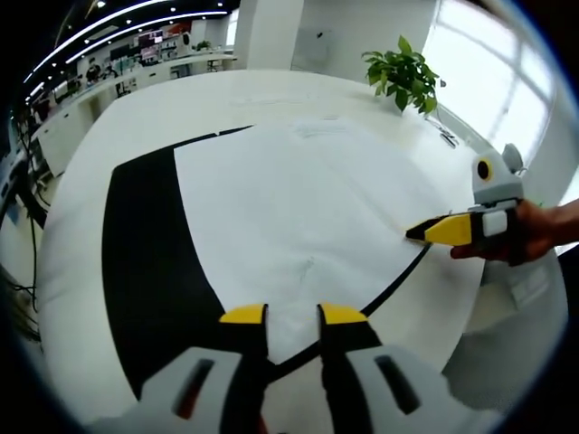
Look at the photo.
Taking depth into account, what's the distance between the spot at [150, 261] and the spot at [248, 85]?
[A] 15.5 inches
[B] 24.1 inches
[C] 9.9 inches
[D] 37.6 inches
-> B
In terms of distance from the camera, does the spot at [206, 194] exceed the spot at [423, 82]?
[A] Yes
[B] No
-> B
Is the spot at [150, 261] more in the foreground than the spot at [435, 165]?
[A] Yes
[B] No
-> A
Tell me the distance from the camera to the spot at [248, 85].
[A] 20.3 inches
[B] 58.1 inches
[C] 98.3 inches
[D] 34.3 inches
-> A
